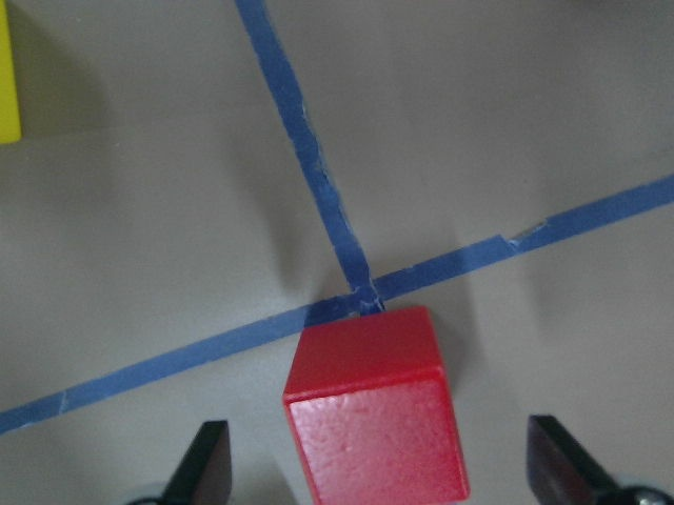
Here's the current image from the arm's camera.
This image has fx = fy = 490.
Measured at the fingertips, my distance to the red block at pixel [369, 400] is 20 mm.
